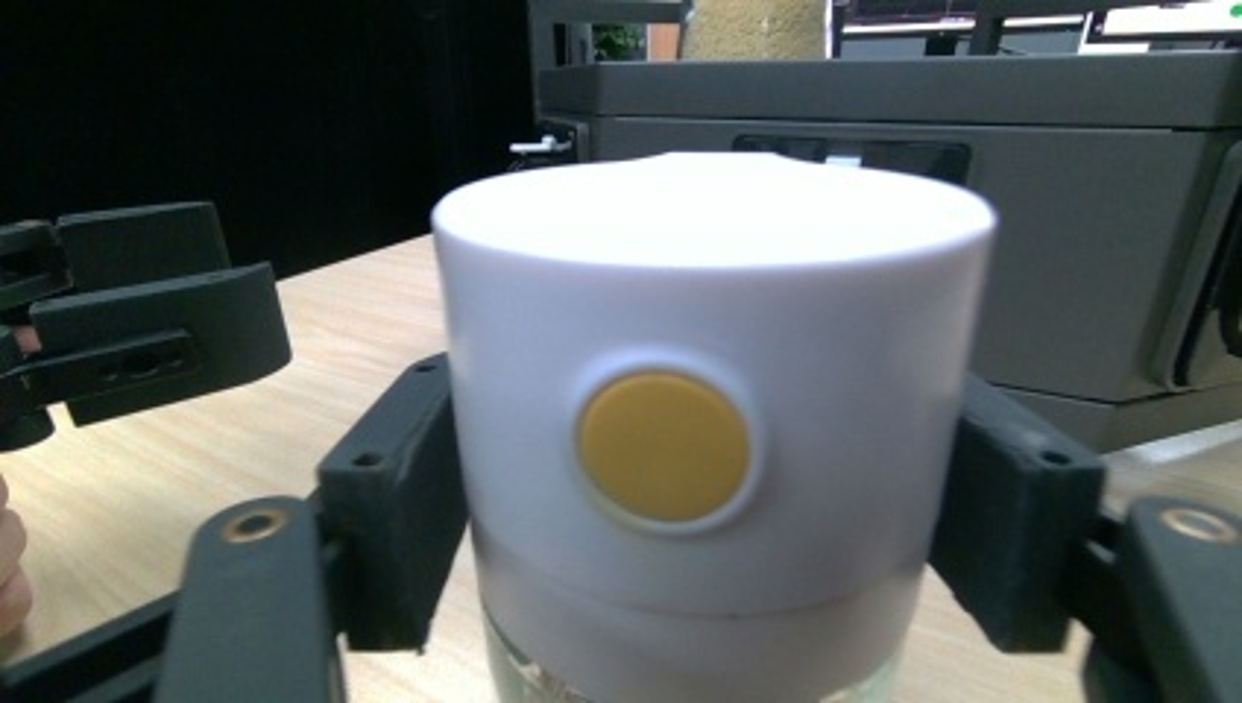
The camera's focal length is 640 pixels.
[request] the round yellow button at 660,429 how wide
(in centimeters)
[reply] ~1.5 centimeters.
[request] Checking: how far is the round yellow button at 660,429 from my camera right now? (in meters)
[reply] ~0.057 meters.
